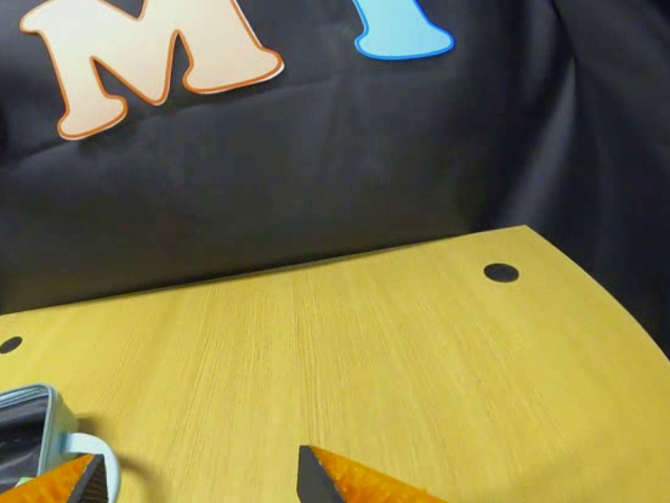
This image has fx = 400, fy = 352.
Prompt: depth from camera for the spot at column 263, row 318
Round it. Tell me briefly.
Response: Close to 22 in.

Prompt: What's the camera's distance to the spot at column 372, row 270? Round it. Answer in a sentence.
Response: The camera is 26 in from the spot at column 372, row 270.

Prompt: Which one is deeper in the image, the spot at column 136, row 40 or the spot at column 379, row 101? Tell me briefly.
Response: Farther: the spot at column 379, row 101

